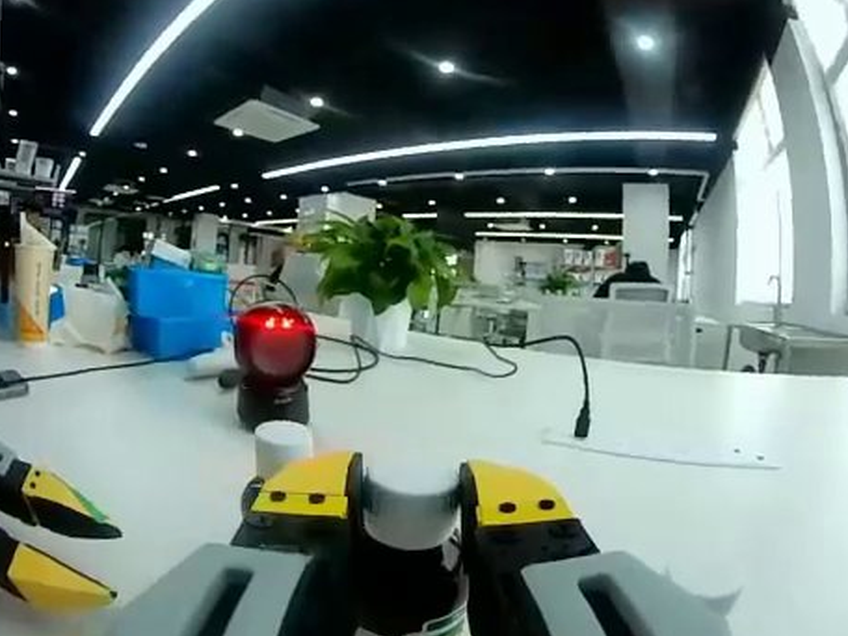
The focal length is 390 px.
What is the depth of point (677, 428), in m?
0.41
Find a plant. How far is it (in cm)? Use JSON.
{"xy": [384, 259], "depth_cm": 81.8}
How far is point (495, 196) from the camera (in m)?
5.32
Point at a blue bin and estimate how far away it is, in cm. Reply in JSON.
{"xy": [160, 291], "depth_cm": 52.0}
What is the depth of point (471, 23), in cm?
252.4
